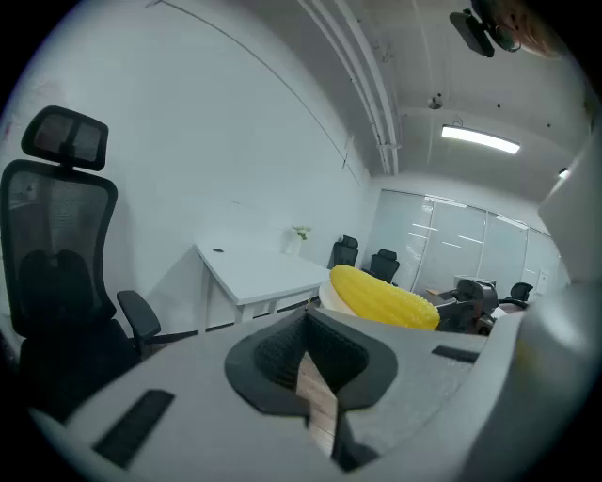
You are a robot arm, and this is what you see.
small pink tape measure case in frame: false
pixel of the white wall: (208, 142)
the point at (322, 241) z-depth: 201 cm
